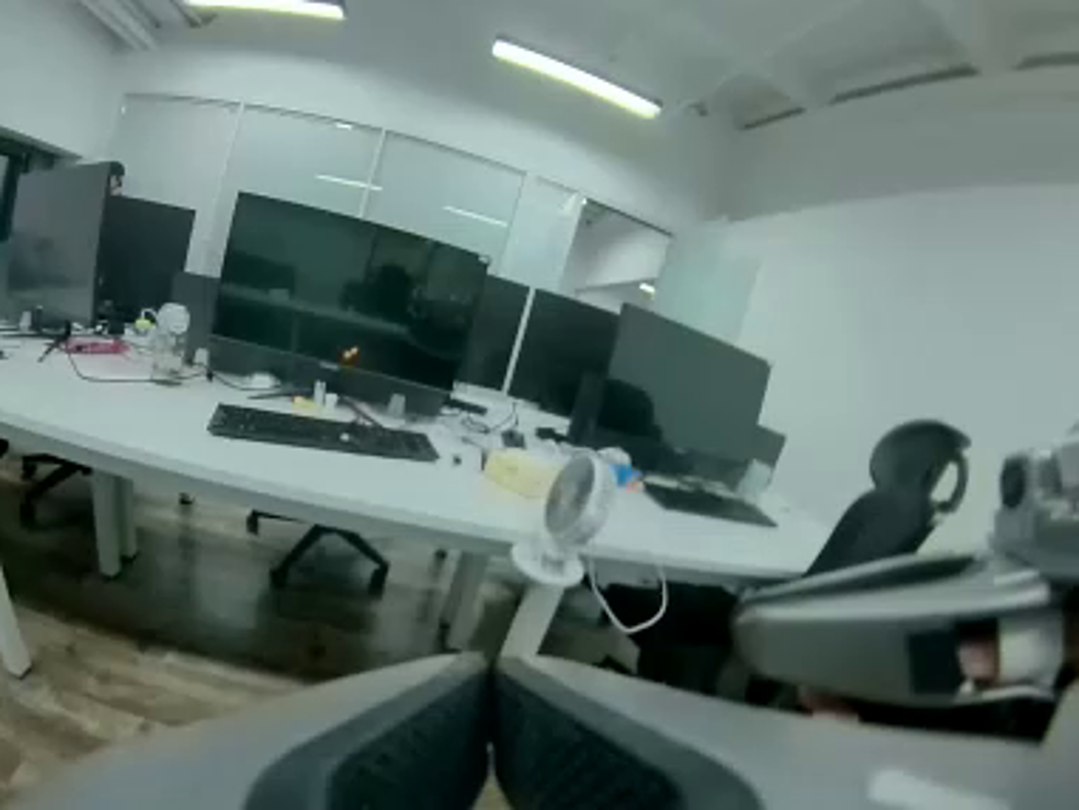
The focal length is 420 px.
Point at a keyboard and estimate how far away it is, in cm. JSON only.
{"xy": [324, 434], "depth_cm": 78.4}
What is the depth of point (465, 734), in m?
0.093
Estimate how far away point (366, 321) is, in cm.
98.0
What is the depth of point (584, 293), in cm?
351.4
